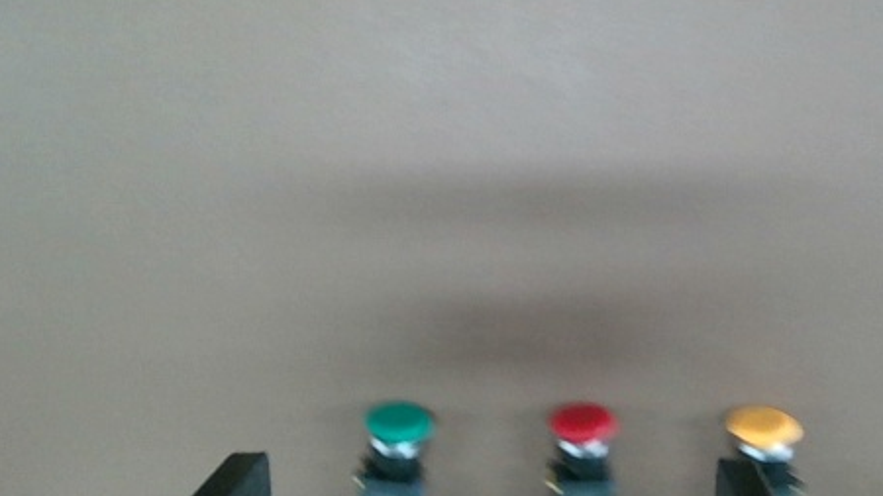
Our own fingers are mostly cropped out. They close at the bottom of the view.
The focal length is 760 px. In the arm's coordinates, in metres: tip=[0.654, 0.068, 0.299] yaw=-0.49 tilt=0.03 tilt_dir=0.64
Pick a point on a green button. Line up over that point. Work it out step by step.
Green button: pixel (395, 457)
Going straight down, the gripper lands at: (521, 256)
Gap right in the picture ≈ -0.077 m
Gap up in the picture ≈ -0.116 m
Picture right, in the arm's axes = (cos(yaw), sin(yaw)) = (cos(-0.49), sin(-0.49)) = (0.882, -0.471)
Picture up, in the arm's axes = (-sin(yaw), cos(yaw)) = (0.471, 0.882)
Move = gap right × picture right + gap up × picture up = -0.077 × (0.882, -0.471) + (-0.116) × (0.471, 0.882) = (-0.123, -0.066) m
New position = tip + move = (0.654, 0.068) + (-0.123, -0.066) = (0.531, 0.002) m
Length of the move = √((-0.123)² + (-0.066)²) = 0.140 m
Already lined up (within 0.02 m)? 0.140 ≥ 0.02, so no
